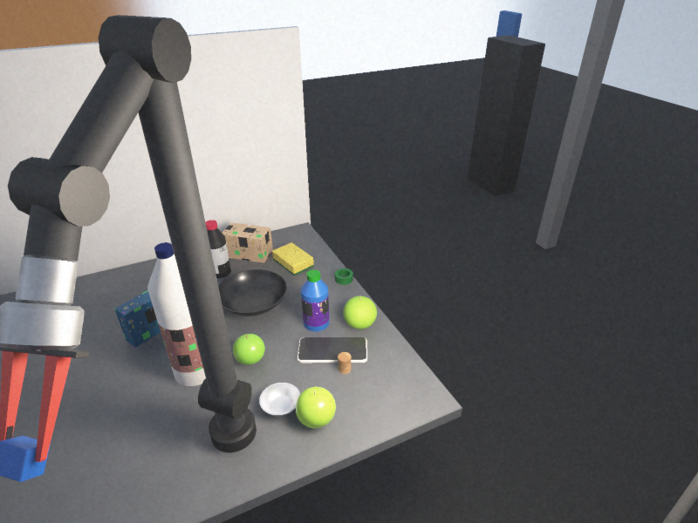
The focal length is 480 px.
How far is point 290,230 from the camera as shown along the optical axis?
150.0cm

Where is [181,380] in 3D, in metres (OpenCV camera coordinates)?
(-0.342, 0.243, 0.984)

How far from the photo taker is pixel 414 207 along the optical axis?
2910 millimetres

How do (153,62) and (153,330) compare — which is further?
(153,330)

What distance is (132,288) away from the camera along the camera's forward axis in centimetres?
125.9

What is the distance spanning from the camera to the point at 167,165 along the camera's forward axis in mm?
566

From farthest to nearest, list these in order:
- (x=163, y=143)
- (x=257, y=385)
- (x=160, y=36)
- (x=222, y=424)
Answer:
1. (x=257, y=385)
2. (x=222, y=424)
3. (x=163, y=143)
4. (x=160, y=36)

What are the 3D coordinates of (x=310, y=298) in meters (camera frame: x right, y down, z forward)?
(-0.086, 0.082, 1.067)

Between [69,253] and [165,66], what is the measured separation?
21.5 cm

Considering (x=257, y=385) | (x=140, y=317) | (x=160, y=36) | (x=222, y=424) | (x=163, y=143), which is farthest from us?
(x=140, y=317)

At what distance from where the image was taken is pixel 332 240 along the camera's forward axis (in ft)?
8.541

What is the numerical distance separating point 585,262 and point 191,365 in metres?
2.096

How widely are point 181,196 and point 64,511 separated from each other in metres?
0.575

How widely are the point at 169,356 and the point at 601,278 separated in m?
2.066

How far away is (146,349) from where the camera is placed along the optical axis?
1.077 metres

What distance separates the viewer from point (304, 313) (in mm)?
1103

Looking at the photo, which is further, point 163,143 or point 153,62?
point 163,143

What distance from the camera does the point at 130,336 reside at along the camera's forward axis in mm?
1066

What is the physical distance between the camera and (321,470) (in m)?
0.839

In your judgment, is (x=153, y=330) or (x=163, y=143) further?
(x=153, y=330)

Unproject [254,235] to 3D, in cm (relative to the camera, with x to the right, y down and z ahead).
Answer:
(-26.0, -7.1, 132.5)

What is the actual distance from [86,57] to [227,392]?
81.7 centimetres

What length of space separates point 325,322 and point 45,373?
2.277ft
